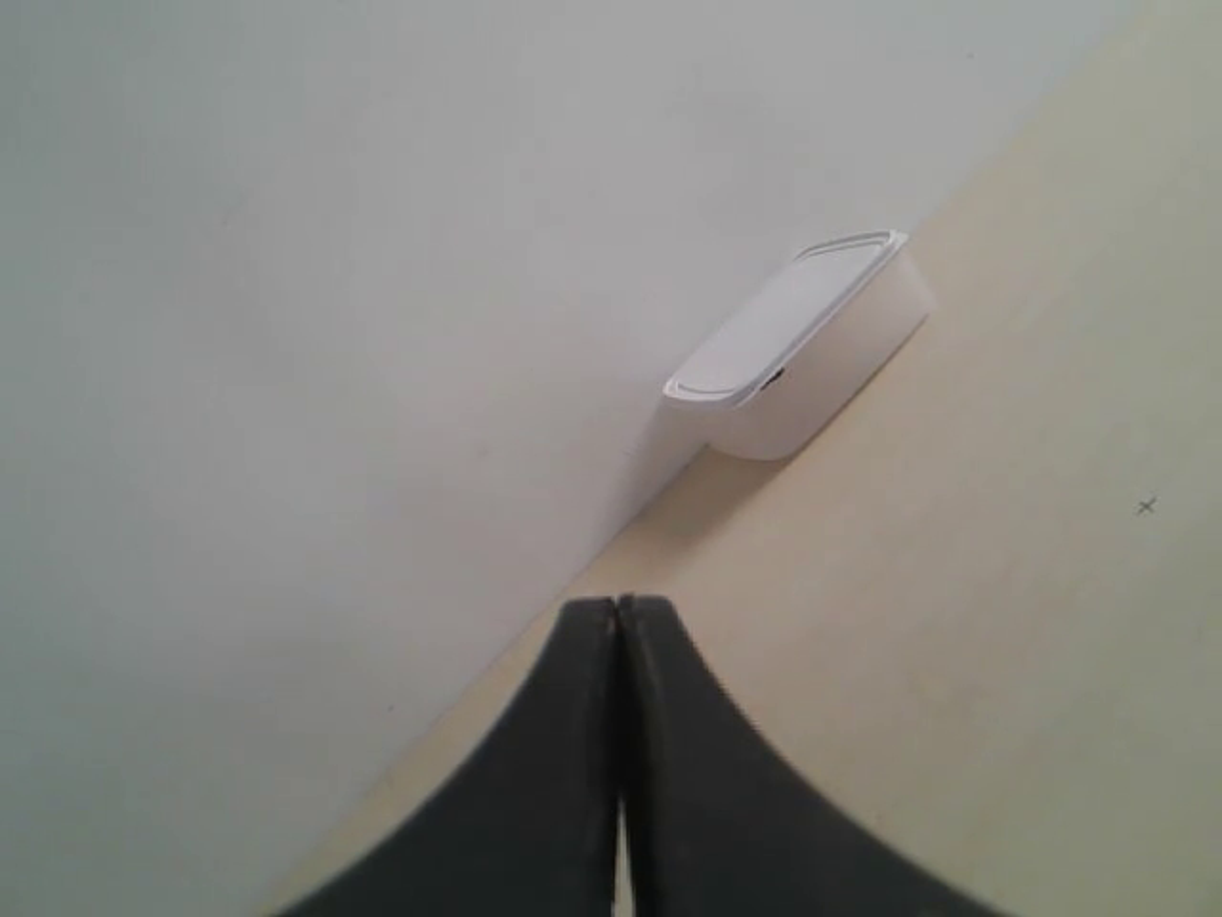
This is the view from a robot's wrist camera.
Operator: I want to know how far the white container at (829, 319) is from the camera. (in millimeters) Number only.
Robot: 629
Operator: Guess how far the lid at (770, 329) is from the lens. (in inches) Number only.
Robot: 26.3
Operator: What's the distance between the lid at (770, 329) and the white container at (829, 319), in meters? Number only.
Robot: 0.051
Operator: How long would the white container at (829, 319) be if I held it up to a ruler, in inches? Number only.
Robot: 7.4
